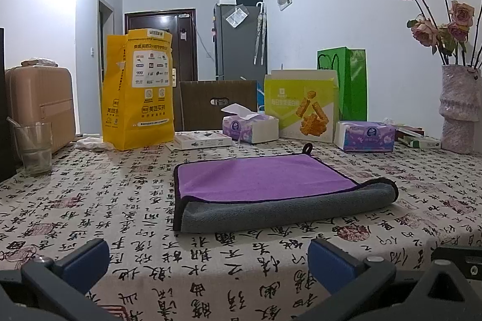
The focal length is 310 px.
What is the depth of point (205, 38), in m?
4.79
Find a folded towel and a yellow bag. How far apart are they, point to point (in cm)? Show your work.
Folded towel: at (264, 182), depth ≈ 48.1 cm
Yellow bag: at (138, 91), depth ≈ 73.7 cm
Offset in the image plane ≈ 33.3 cm
Depth offset = 73.7 - 48.1 = 25.6 cm
Straight-line distance = sqrt(offset in the image plane^2 + depth offset^2) = sqrt(33.3^2 + 25.6^2) = 42.0 cm
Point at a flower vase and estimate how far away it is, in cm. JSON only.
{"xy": [459, 107], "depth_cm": 60.9}
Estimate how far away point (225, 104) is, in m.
1.55
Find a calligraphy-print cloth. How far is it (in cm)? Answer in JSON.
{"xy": [85, 203], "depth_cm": 42.7}
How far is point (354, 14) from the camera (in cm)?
134.1
